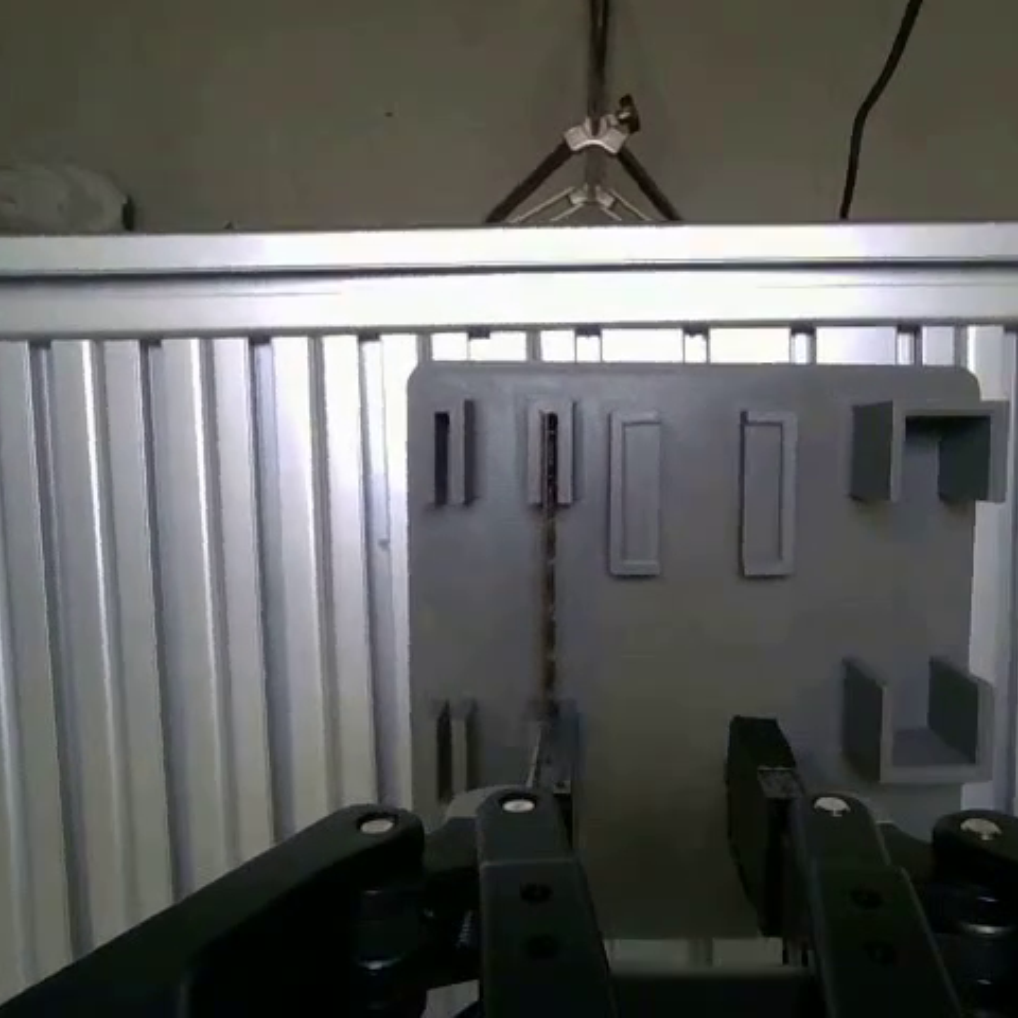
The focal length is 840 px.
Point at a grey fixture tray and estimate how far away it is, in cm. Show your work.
Pixel: (768, 520)
Edge pixels: (707, 365), (707, 934)
Span in the image = 934 − 365 = 569 px
Actual span ≈ 21.5 cm
Depth = focal length × actual span ÷ span in the image = 840 × 21.5 ÷ 569 = 31.7 cm
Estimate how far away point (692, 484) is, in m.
0.301
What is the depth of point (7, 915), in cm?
31.6
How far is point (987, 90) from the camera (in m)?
1.051
